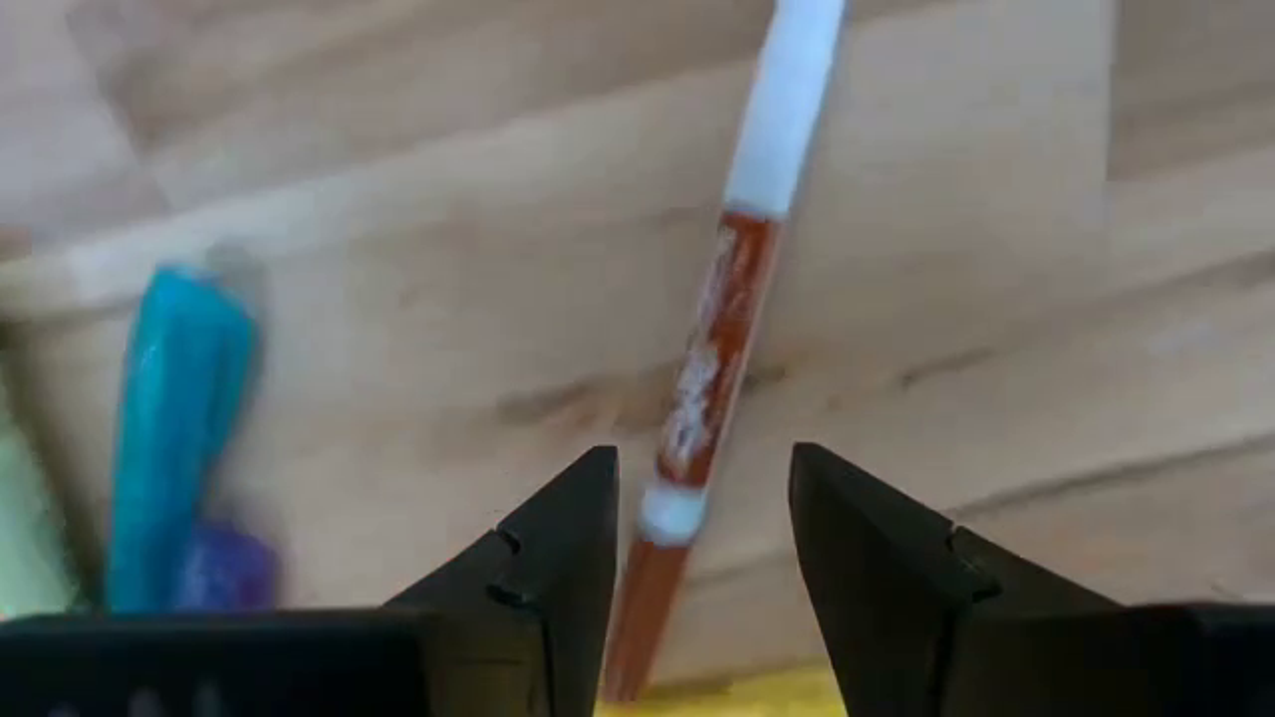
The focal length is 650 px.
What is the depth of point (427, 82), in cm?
9.6
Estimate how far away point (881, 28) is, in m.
0.094
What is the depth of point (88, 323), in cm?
11.0
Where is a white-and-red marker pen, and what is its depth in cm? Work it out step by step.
Location: (728, 299)
Endpoints: (690, 338), (748, 354)
Apparent size = √((748 - 690)² + (354 - 338)²) = 60 px
Physical size ≈ 1.1 cm
Distance from the camera = focal length · physical size / apparent size = 650 · 1.1 / 60 = 11.9 cm
